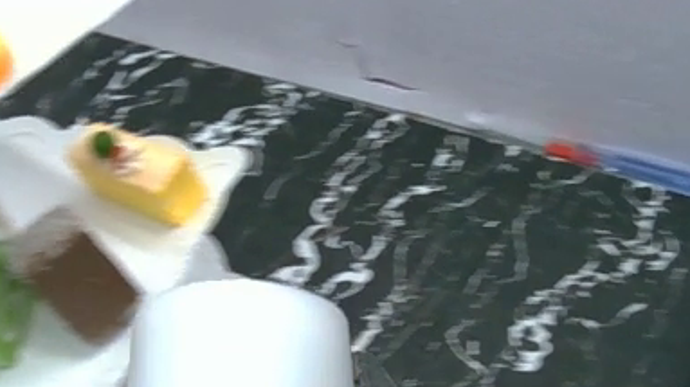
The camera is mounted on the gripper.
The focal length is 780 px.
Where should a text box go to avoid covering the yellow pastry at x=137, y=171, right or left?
right

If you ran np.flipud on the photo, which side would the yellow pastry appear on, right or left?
left

